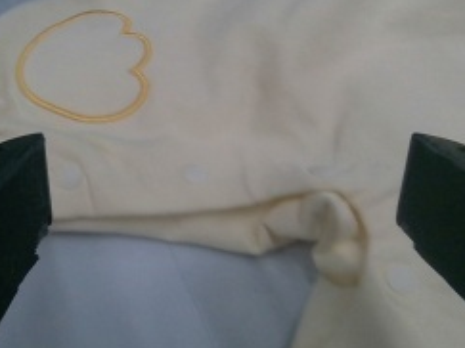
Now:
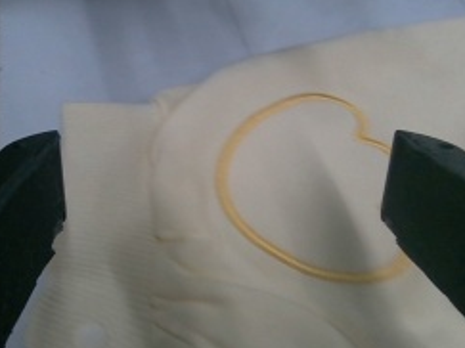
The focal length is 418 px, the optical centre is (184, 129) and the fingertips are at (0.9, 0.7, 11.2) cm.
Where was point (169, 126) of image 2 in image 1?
out of view
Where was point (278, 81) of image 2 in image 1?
[68, 5]
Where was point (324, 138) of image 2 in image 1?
[98, 37]
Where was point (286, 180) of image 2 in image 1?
[66, 66]
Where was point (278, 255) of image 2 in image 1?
[56, 111]
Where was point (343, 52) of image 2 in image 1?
out of view
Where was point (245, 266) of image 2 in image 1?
[32, 121]
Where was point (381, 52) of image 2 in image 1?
out of view
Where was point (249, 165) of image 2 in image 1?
[40, 60]
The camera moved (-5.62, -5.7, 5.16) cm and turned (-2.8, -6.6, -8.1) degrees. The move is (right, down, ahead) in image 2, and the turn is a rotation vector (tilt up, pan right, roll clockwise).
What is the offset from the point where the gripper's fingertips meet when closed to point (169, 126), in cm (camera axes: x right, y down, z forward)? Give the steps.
In image 1: out of view, so can't triangulate
Depth ≈ 15.3 cm
Right of the camera = (x − centre x) × depth / focal length = (169 − 184) × 15.3 / 418 = -0.5 cm
Down from the camera = (y − centre y) × depth / focal length = (126 − 129) × 15.3 / 418 = -0.1 cm
From the fingertips = (right, down, depth) − fingertips = (-0.5, -0.1, 15.3) − (0.9, 0.7, 11.2) = (-1.4, -0.8, 4.1) cm
Between the fingers? no
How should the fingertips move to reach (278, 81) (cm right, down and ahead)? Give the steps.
In image 1: (68, 5)
Lens distortion: small
Without the rotation = (68, 5) rotated by (2.8, 6.6, 8.1) degrees = (137, -26)
Disparity in x = 137 − 278 = -141 px
Pixels from centre = 137 − 184 = -47 px
Depth = (focal length × move right − pixels from centre × move ahead) / disparity = (418 × (-5.62) − (-47) × 5.16) / (-141) = (-2349.16 − (-242.52)) / (-141) = -2106.64 / (-141) = 14.9 cm
Right of the camera = (x − centre x) × depth / focal length = (278 − 184) × 14.9 / 418 = 3.4 cm
Down from the camera = (y − centre y) × depth / focal length = (81 − 129) × 14.9 / 418 = -1.7 cm
From the fingertips = (right, down, depth) − fingertips = (3.4, -1.7, 14.9) − (0.9, 0.7, 11.2) = (2.5, -2.4, 3.7) cm
Between the fingers? no
